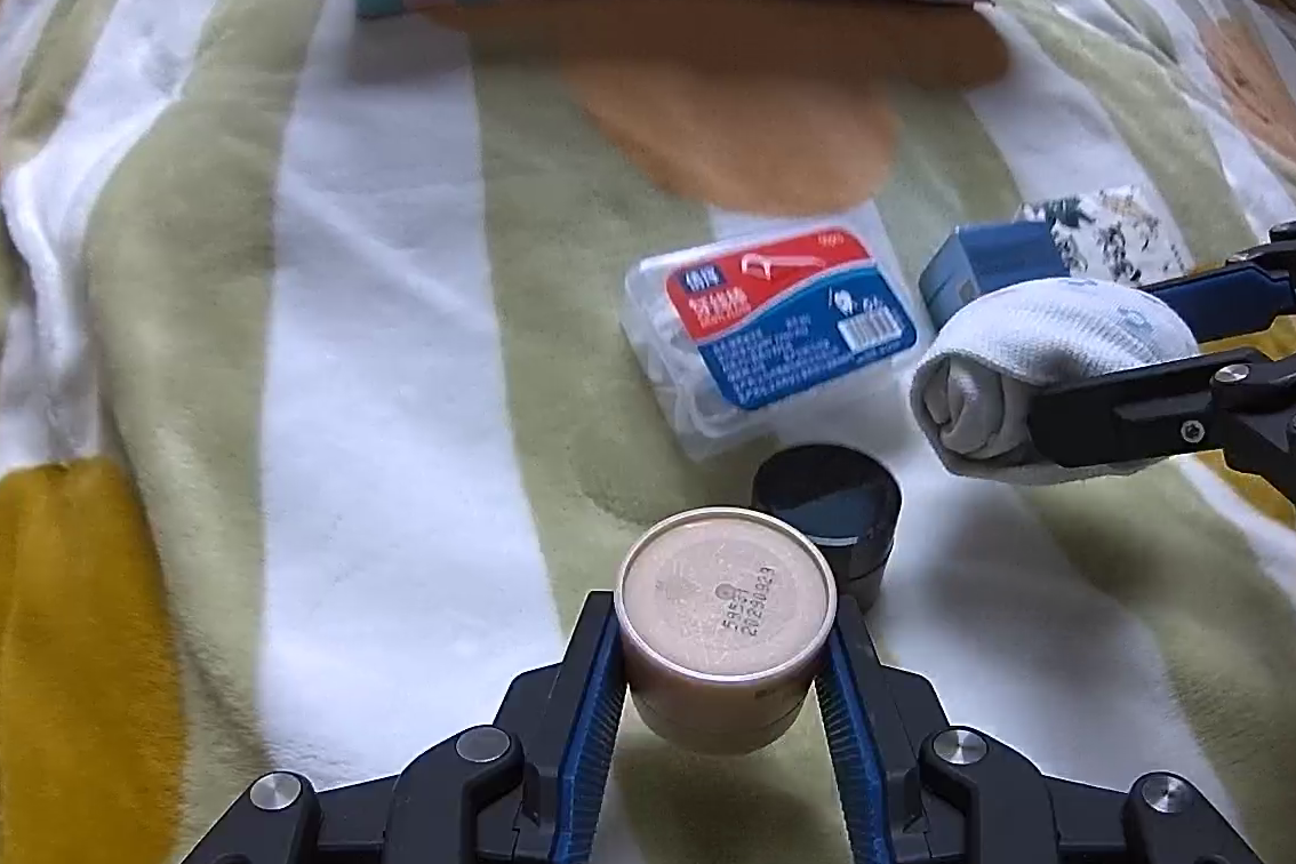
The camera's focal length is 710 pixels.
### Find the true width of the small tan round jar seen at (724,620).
33 mm.

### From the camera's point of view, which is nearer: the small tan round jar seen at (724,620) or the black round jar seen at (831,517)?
The small tan round jar.

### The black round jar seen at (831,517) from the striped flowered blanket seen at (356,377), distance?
121 mm.

